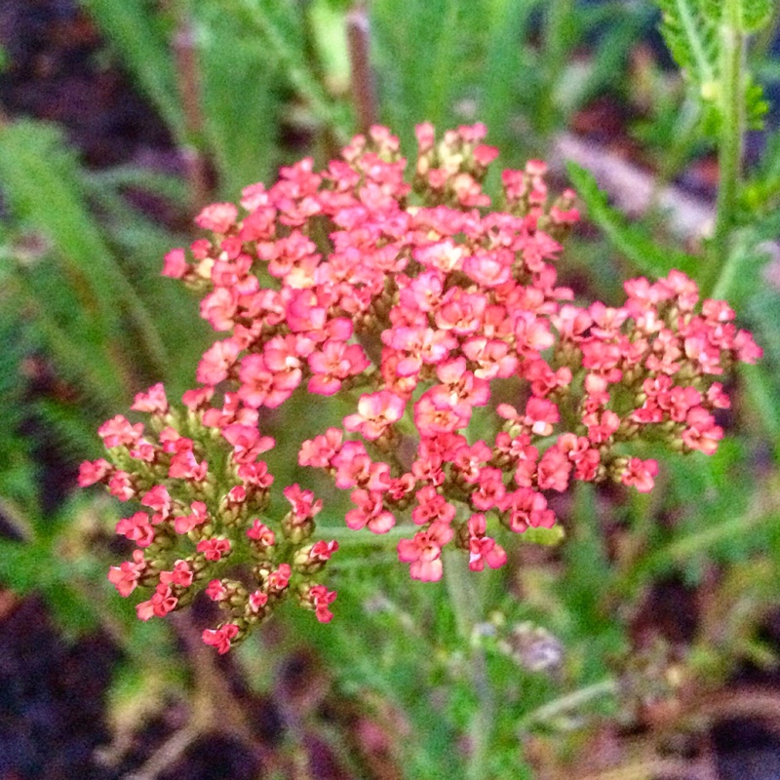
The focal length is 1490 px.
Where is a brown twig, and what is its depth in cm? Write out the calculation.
Pixel: (191, 111)
Opposite edges: (181, 12), (199, 209)
Size in pixels = √((199 - 181)² + (209 - 12)²) = 198 px
Physical size ≈ 3.5 cm
Depth = focal length × physical size / size in pixels = 1490 × 3.5 / 198 = 26.3 cm
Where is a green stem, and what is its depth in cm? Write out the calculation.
Pixel: (569, 702)
Opposite edges: (521, 723), (616, 682)
Size in pixels = √((616 - 521)² + (723 - 682)²) = 103 px
Physical size ≈ 1.5 cm
Depth = focal length × physical size / size in pixels = 1490 × 1.5 / 103 = 21.7 cm
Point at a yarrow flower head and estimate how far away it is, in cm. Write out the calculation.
Pixel: (401, 377)
Opposite edges: (84, 485), (688, 280)
Size in pixels = √((688 - 84)² + (485 - 280)²) = 638 px
Physical size ≈ 7.0 cm
Depth = focal length × physical size / size in pixels = 1490 × 7.0 / 638 = 16.3 cm
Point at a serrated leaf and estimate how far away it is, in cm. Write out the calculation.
Pixel: (628, 232)
Opposite edges: (566, 169), (694, 275)
Size in pixels = √((694 - 566)² + (275 - 169)²) = 166 px
Physical size ≈ 2.1 cm
Depth = focal length × physical size / size in pixels = 1490 × 2.1 / 166 = 18.8 cm
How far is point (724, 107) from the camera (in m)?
0.180
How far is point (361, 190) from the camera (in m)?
0.175
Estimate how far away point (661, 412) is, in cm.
16.3
